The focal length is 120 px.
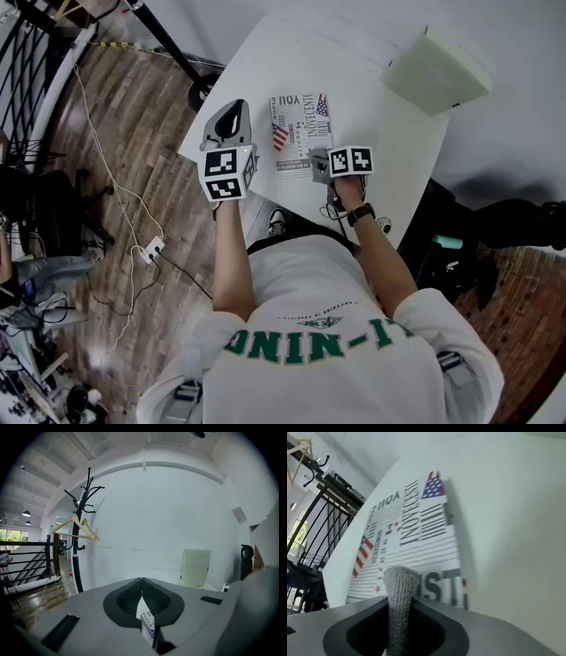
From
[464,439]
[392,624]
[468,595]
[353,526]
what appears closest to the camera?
[392,624]

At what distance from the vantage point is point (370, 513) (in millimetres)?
236

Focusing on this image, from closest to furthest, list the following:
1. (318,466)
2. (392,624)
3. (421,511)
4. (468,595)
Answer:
(392,624)
(468,595)
(421,511)
(318,466)

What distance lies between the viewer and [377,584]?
133 mm

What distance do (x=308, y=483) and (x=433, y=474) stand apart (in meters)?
0.793

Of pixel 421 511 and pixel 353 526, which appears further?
pixel 353 526

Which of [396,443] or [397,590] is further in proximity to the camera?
[396,443]

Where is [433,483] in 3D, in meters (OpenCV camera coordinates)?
(0.014, -0.094, 0.171)

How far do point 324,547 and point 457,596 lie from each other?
3.358 meters

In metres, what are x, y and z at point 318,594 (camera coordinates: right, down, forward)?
(-1.157, 0.581, 0.877)

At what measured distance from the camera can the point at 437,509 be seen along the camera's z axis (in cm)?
14.3

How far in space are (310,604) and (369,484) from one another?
1.425 meters

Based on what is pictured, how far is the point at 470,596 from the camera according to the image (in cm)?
11.4

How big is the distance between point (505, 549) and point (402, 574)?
109 mm

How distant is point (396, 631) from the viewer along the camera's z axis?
0.264 ft

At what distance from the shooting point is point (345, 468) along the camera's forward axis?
69.6cm

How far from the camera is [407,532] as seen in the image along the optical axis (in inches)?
5.88

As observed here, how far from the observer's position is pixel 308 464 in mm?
356

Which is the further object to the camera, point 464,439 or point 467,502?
point 464,439

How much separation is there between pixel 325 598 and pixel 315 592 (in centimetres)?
13.0

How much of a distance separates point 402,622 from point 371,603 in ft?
0.098

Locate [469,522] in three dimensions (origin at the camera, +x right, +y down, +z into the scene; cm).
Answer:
(5.7, -2.8, 15.4)

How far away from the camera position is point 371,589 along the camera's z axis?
134mm
